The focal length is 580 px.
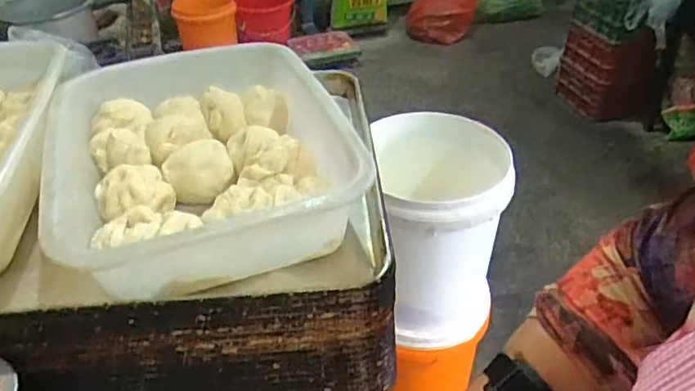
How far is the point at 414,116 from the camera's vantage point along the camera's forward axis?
1211 mm

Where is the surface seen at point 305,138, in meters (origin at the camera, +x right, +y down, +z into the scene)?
(-0.043, -0.058, 0.595)

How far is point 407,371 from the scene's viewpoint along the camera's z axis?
3.947 ft

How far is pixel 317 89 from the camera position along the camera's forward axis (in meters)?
0.588

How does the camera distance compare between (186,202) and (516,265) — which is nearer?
(186,202)

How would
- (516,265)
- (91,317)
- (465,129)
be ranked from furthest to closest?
(516,265) > (465,129) > (91,317)

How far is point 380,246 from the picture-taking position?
0.525 meters

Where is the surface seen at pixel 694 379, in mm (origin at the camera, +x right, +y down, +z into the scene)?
(152, 80, 255)

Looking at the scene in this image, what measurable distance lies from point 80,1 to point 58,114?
1.874 m

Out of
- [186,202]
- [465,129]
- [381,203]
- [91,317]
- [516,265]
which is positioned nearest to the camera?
[91,317]

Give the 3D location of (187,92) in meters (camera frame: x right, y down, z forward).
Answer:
(-0.193, -0.125, 0.704)

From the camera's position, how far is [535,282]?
1919mm

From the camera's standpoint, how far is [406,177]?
1.159 metres

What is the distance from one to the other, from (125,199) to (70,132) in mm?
109

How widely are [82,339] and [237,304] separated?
5.11 inches

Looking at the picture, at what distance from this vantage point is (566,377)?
1.309ft

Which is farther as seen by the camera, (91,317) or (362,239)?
(362,239)

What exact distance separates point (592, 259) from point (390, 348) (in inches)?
7.76

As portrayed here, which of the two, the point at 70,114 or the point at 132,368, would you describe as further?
the point at 70,114

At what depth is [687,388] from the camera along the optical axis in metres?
0.256

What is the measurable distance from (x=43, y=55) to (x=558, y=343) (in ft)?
2.072

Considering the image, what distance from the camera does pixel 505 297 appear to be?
5.964 feet

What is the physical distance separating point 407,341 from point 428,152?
386 millimetres
